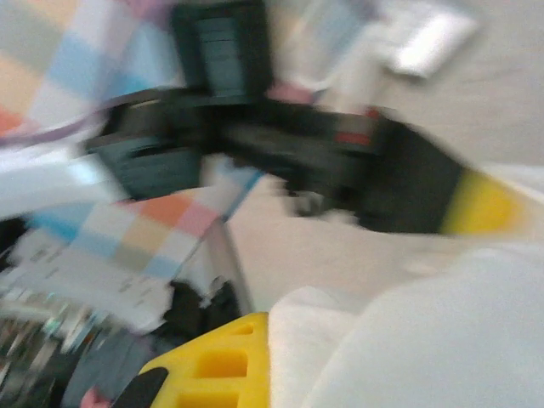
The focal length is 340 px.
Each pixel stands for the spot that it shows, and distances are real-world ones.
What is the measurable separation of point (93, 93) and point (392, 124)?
22.72 inches

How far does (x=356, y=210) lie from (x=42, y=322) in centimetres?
144.9

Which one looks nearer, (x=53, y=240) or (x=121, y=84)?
(x=53, y=240)

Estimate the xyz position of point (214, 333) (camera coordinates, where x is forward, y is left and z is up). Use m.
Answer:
(0.078, 0.013, -0.030)

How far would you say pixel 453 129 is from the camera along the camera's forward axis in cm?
38.7

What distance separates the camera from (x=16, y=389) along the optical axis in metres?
2.531

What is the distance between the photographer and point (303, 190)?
0.217 meters

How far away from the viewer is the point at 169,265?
830mm

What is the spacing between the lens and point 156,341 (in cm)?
46.4

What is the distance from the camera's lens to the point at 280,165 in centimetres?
21.6

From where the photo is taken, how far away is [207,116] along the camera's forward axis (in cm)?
22.5

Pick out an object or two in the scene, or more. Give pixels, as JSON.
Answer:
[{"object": "shirt", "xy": [416, 339]}]

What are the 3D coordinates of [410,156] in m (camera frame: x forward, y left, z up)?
(0.179, -0.077, 0.026)

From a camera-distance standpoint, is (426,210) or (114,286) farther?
(114,286)

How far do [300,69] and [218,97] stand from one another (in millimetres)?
511

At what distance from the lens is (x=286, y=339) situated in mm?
74

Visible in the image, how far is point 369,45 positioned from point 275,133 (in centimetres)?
32.4

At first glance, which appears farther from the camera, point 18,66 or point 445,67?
point 18,66
